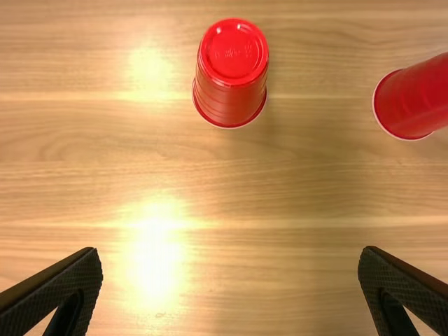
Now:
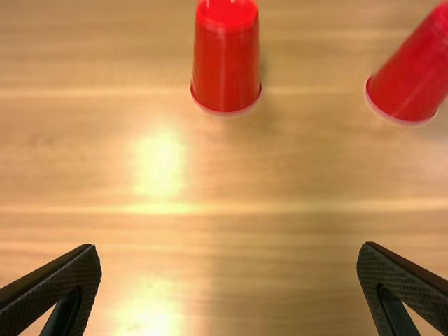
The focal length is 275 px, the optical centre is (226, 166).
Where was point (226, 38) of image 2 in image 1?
[232, 90]
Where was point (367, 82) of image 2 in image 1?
[377, 86]
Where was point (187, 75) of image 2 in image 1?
[188, 74]
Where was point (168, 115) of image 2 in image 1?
[170, 126]
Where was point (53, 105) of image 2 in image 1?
[51, 113]
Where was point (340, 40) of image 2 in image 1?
[360, 23]
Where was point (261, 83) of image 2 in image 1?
[266, 88]
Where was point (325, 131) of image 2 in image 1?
[323, 147]
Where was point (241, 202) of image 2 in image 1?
[241, 218]
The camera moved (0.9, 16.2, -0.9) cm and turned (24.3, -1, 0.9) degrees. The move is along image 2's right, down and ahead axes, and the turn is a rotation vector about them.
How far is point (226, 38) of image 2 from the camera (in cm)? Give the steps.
Same point in image 1: (232, 90)
Lens distortion: small
With the camera's turn undone = (232, 90) rotated by (-24.3, 1, -0.9) degrees = (236, 209)
Shift in y = 209 - 38 = 171 px
Pixels from centre = 209 - 166 = 43 px
Depth = (focal length * move down - pixels from centre * move ahead) / shift = (275 * 16.2 - 43 * (-0.9)) / 171 = (4455 - (-38.7)) / 171 = 4493.7 / 171 = 26.3 cm
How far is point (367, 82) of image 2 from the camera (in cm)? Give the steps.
Same point in image 1: (377, 86)
Lens distortion: small
With the camera's turn undone = (377, 86) rotated by (-24.3, 1, -0.9) degrees = (378, 203)
Shift in y = 203 - 82 = 121 px
Pixels from centre = 203 - 166 = 37 px
Depth = (focal length * move down - pixels from centre * move ahead) / shift = (275 * 16.2 - 37 * (-0.9)) / 121 = (4455 - (-33.3)) / 121 = 4488.3 / 121 = 37.1 cm
